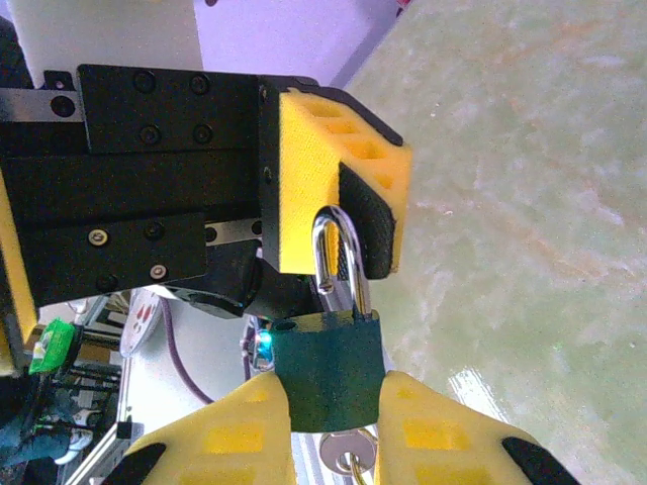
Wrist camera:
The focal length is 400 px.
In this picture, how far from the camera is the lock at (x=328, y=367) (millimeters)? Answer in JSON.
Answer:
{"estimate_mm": 82}
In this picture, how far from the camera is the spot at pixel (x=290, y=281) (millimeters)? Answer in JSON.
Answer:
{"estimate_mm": 423}
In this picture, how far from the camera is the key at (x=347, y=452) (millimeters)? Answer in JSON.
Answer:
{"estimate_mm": 92}
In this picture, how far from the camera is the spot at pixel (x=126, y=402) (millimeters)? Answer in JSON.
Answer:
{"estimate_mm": 766}
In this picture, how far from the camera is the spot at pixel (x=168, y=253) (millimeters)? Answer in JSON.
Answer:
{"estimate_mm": 130}
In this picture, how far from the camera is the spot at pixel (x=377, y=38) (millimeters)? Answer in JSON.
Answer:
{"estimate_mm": 611}
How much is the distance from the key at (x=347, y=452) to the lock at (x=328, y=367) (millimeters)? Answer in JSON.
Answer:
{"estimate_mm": 26}
